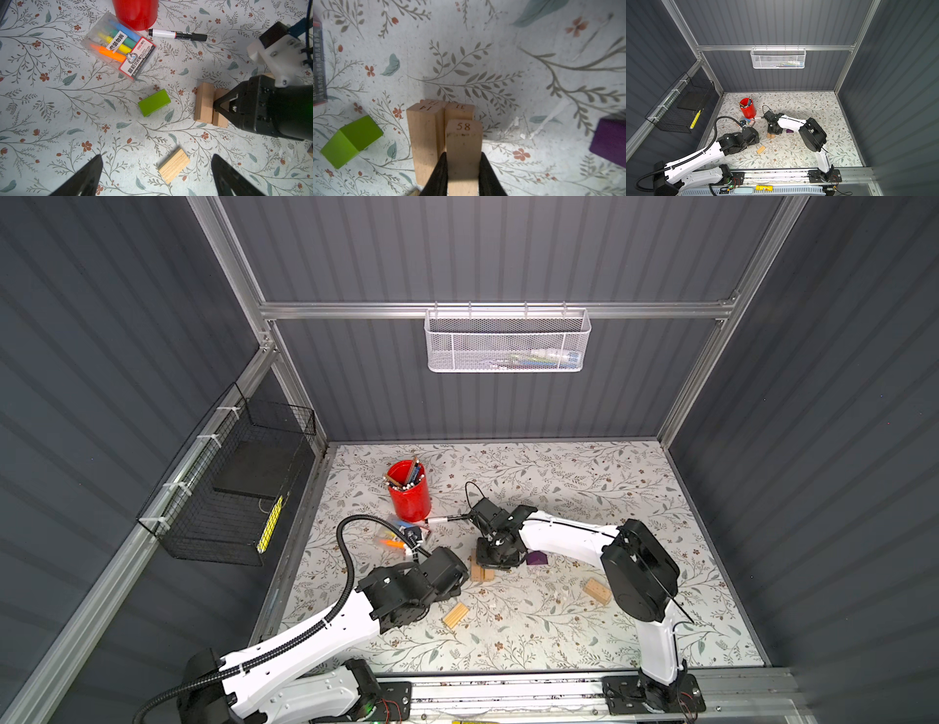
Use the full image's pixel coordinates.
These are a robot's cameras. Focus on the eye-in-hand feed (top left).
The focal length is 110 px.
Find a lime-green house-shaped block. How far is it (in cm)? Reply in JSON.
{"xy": [153, 102], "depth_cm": 21.7}
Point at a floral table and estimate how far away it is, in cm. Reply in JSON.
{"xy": [50, 119], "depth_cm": 22.0}
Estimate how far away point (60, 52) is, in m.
0.245
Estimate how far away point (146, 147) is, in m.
0.229
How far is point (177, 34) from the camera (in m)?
0.265
